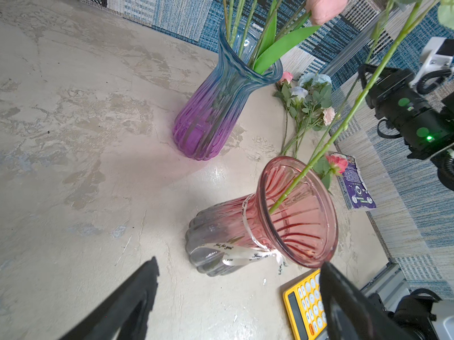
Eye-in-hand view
The distance separating the red vase at [298, 233] from the fingertips is 13.3 centimeters.
The lateral correction needed for the purple-blue vase at [205, 122] is to the left.
According to the wrist camera, the purple-blue vase at [205, 122] sits relative to the claw's center line at 0.4 centimeters up.
From the lens, the purple-blue vase at [205, 122] is about 31.8 centimeters away.
